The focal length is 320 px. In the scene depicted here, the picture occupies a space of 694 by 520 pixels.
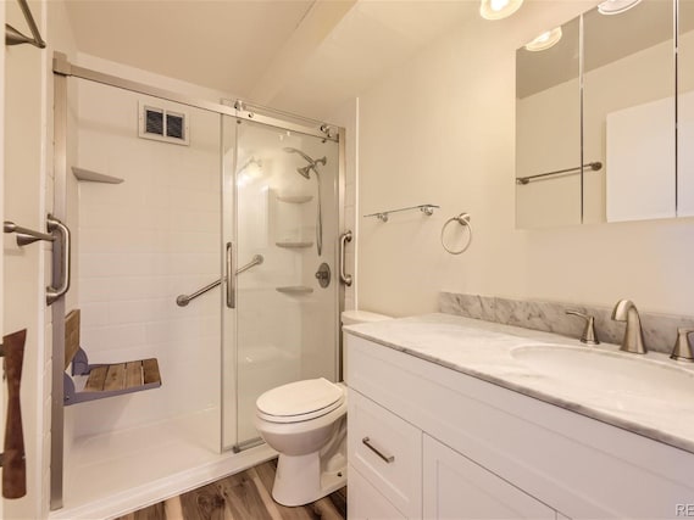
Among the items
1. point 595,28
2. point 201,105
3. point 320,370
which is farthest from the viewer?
point 320,370

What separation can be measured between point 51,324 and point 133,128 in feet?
4.57

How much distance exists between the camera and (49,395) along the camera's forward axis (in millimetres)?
1430

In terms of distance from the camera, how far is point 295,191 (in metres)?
2.11

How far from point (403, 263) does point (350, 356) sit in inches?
27.7

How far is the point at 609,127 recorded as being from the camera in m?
0.97

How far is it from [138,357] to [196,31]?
2056 mm

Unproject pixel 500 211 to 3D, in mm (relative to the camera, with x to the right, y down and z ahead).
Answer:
(626, -197, 1270)

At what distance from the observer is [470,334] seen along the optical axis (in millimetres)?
1082

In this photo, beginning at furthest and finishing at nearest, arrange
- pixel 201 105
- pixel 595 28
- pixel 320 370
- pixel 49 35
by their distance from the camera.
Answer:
pixel 320 370 → pixel 201 105 → pixel 49 35 → pixel 595 28

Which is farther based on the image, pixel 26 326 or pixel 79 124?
pixel 79 124

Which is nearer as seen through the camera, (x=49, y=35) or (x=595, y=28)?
(x=595, y=28)

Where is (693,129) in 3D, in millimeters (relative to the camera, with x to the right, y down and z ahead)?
(923, -347, 807)

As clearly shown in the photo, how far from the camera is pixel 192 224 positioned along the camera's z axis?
2.40 metres

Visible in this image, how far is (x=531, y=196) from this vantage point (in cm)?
116

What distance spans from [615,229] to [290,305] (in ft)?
5.60

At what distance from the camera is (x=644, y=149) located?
89 cm

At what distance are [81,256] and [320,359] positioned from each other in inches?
63.3

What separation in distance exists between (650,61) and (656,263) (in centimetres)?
59

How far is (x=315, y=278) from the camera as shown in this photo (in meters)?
2.19

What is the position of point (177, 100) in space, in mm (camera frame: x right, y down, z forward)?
(-878, -835, 1733)

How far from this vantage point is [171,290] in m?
2.34

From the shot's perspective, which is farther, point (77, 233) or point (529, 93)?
point (77, 233)
